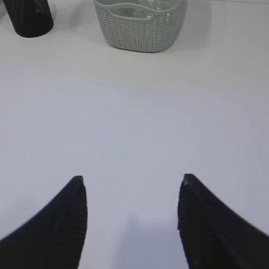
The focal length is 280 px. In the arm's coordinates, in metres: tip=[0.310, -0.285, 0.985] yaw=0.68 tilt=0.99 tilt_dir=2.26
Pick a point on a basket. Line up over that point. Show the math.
Basket: pixel (140, 25)
Going straight down, the gripper lands at: (128, 255)
Offset right in the picture ≈ 0.022 m
Offset up in the picture ≈ 0.346 m
Picture right, in the arm's axes = (cos(yaw), sin(yaw)) = (cos(0.68), sin(0.68)) = (0.778, 0.629)
Picture up, in the arm's axes = (-sin(yaw), cos(yaw)) = (-0.629, 0.778)
Move = offset right * picture right + offset up * picture up = 0.022 * (0.778, 0.629) + 0.346 * (-0.629, 0.778) = (-0.201, 0.283) m
Target = tip + move = (0.310, -0.285) + (-0.201, 0.283) = (0.109, -0.002) m
Length of the move = sqrt((-0.201)^2 + 0.283^2) = 0.347 m
Lined up before moving (within 0.02 m)? 0.347 >= 0.02, so no
